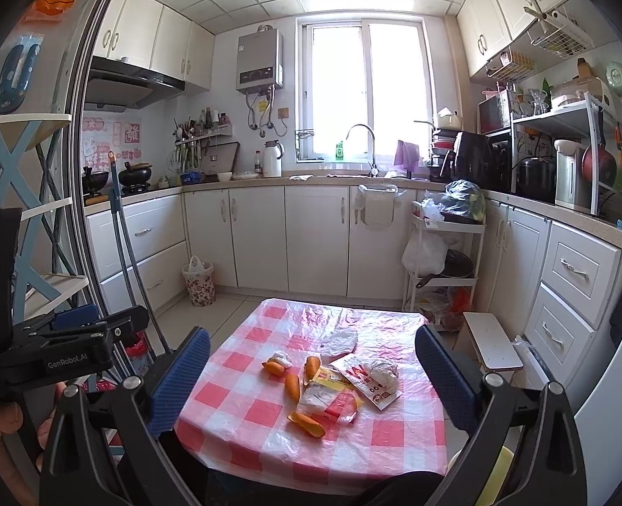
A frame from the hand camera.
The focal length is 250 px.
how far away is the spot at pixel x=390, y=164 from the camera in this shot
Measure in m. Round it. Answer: Around 1.64 m.
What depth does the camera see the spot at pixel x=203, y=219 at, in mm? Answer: Close to 1587 mm.
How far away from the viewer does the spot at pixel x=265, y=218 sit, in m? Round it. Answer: That's 1.50 m.
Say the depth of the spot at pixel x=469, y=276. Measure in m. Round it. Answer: 1.11 m or so.
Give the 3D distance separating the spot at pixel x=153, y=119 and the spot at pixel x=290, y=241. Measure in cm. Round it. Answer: It's about 169 cm.
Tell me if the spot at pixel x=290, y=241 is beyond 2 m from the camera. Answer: No
